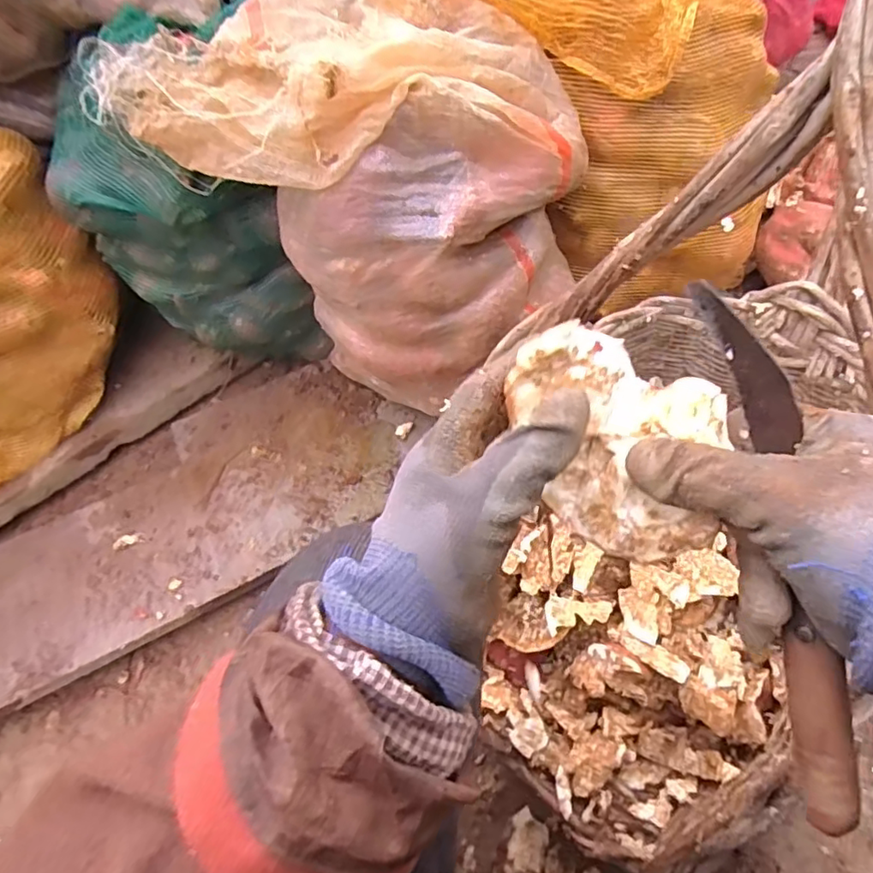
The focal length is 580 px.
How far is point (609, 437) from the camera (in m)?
0.23
